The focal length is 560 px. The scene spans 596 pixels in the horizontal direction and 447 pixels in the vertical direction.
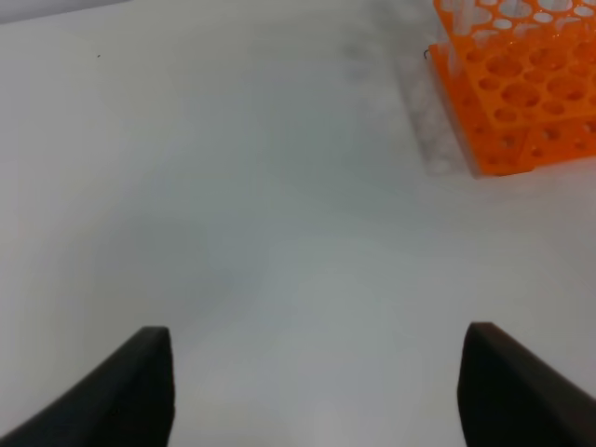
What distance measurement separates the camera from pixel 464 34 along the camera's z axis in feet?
1.421

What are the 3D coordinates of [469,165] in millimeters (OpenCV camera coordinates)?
(133, -43, 443)

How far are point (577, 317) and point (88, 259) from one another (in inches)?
13.19

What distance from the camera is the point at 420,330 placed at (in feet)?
1.189

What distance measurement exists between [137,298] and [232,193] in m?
0.109

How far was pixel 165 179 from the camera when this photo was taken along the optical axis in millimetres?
458

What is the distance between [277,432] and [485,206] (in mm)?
219

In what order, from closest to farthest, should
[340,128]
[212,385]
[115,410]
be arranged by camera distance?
[115,410] < [212,385] < [340,128]

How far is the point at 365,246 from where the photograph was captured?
0.405 metres

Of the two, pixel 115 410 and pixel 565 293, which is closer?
pixel 115 410

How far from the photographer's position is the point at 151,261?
0.410 metres

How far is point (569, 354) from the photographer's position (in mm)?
346

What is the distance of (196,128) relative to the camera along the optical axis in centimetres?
49.2

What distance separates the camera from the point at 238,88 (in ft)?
1.715

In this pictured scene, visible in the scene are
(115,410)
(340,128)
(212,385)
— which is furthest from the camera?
(340,128)

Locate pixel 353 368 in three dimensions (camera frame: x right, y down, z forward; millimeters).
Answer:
(34, 91, 350)

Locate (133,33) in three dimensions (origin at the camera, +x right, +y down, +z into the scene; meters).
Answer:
(-0.169, -0.192, 0.587)

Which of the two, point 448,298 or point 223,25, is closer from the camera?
point 448,298

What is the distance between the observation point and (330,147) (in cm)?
46.7

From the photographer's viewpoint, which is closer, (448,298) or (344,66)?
(448,298)

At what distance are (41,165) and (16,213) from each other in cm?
5.1

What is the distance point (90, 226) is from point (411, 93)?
0.289 meters

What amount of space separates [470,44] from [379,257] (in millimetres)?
175
